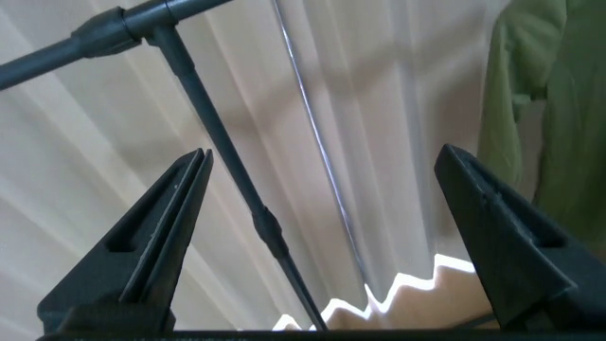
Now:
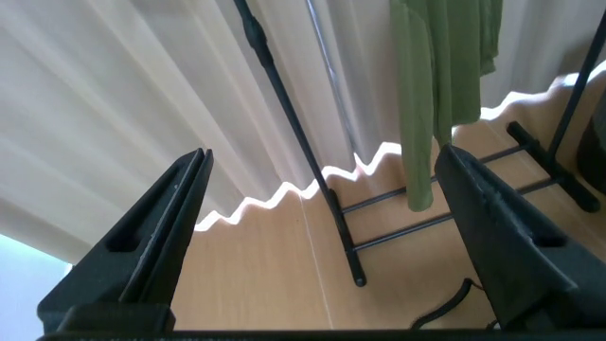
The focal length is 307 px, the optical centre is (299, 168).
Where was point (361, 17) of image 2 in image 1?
[380, 162]
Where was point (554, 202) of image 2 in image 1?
out of view
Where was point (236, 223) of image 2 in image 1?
out of view
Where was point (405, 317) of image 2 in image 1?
out of view
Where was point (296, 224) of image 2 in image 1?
out of view
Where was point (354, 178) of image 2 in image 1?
[366, 316]
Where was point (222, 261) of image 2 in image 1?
out of view
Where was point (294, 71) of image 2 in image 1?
[303, 213]
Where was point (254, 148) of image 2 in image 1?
[251, 285]
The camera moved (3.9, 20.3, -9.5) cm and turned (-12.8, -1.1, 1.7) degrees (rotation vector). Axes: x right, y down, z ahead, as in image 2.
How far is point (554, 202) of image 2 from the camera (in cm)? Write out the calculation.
Same point in image 1: out of view, so can't triangulate
Estimated depth ≈ 92.7 cm
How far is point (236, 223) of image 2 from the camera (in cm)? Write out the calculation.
Same point in image 1: out of view, so can't triangulate
Estimated depth ≈ 123.6 cm
